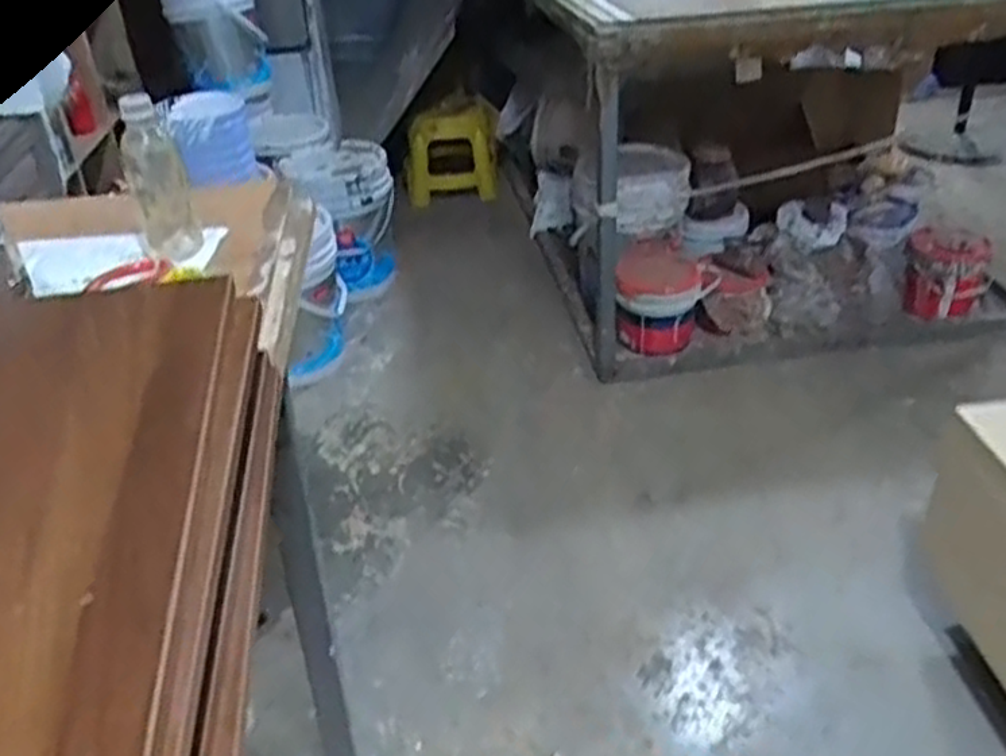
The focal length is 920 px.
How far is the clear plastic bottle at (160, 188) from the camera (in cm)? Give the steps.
Edge pixels: (131, 93), (183, 262)
Actual size ~ 17.6 cm
Size in the image = sqrt((183 - 131)**2 + (262 - 93)**2) = 177 px
Depth = focal length * actual size / size in the image = 920 * 17.6 / 177 = 91.5 cm
